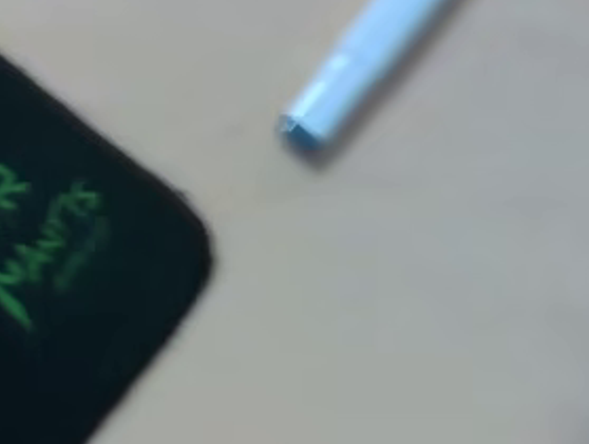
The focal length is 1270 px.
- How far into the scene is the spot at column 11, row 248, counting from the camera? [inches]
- 13.5in
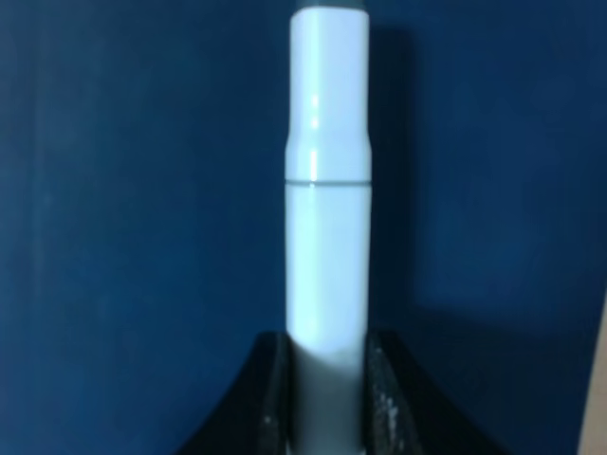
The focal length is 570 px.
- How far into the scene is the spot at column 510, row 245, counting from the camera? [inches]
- 5.6in
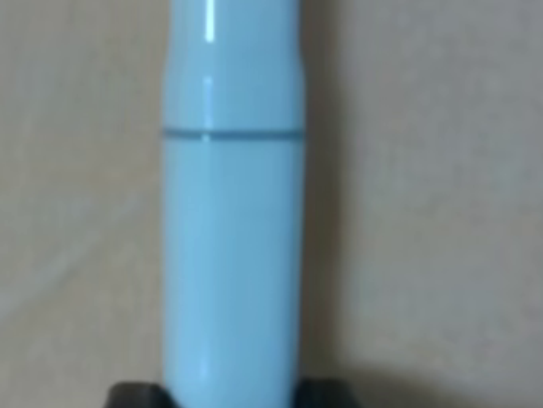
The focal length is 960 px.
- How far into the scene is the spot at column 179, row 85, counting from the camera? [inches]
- 4.3in
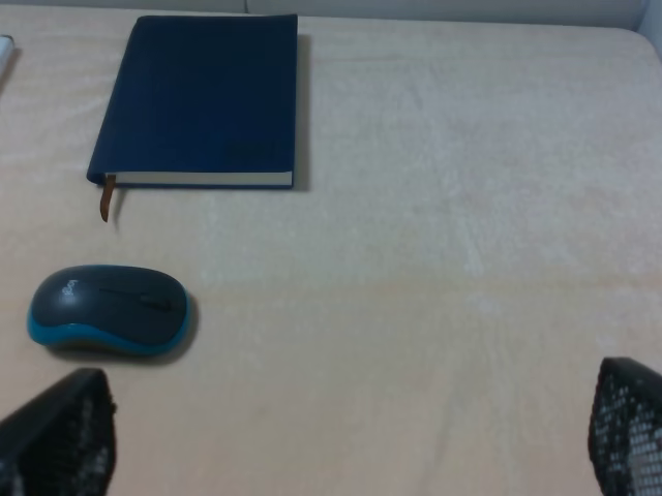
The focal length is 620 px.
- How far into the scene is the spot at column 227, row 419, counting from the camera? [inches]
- 14.8in
